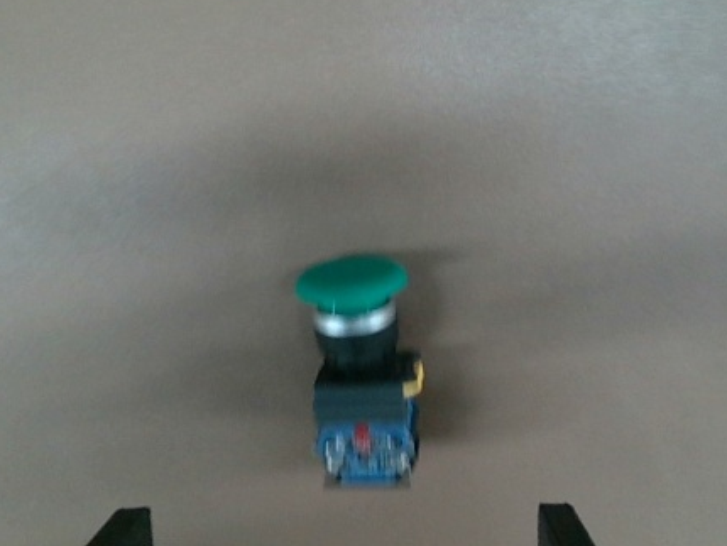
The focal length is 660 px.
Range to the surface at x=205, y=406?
0.282 m
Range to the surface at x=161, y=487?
0.297 m
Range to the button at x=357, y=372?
0.237 m
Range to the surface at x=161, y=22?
0.241 m
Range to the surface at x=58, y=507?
0.309 m
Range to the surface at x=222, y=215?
0.257 m
